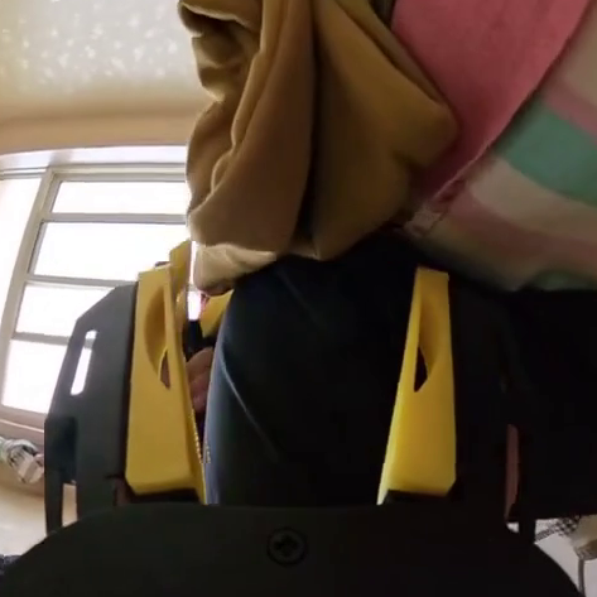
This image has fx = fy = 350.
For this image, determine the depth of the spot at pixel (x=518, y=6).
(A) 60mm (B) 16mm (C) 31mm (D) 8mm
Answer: A
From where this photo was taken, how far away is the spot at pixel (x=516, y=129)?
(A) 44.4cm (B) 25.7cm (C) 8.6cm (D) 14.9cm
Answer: C
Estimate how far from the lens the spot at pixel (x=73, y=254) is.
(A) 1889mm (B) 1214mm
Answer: A
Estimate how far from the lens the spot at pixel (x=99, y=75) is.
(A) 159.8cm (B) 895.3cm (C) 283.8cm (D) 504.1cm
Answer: A
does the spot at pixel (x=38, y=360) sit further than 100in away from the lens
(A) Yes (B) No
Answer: B
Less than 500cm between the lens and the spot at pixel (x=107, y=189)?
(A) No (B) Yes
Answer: B
